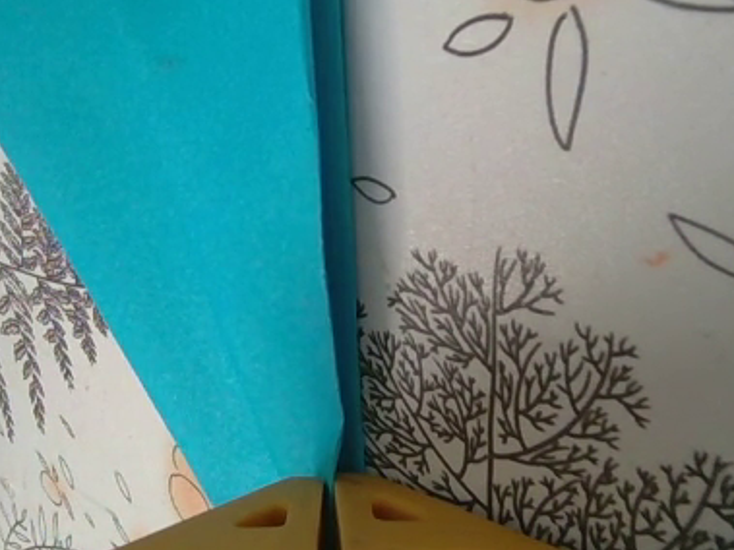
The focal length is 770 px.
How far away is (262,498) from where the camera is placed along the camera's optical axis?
3.33 inches

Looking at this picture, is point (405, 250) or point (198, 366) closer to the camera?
point (405, 250)

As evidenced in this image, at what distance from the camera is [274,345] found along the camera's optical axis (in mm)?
92

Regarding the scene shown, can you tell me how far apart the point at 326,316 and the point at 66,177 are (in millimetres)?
55

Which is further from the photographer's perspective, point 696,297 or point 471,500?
point 471,500

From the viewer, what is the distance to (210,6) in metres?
0.082

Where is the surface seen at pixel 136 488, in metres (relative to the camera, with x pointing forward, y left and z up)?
(0.132, 0.040, -0.037)

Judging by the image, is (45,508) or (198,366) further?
(45,508)

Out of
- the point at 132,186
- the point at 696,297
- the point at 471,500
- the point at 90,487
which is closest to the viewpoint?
the point at 696,297

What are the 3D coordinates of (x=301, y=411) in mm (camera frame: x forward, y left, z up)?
(92, 8, -16)

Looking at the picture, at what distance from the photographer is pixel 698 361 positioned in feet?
0.204

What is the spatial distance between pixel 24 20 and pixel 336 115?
6.2 centimetres

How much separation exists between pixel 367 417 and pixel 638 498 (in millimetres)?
31

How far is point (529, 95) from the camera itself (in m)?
0.065

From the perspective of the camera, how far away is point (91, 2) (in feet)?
0.318

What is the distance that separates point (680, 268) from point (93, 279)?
8.9 centimetres

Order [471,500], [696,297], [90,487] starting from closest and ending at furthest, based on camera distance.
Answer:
[696,297] → [471,500] → [90,487]

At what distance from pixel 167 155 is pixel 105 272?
0.028m

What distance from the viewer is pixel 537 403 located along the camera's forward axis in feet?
0.240

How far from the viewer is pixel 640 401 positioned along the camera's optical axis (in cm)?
6.6

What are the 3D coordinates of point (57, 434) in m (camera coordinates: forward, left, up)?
(0.147, 0.060, -0.031)

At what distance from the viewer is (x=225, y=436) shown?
0.107 meters

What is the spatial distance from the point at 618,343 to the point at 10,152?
0.104 m
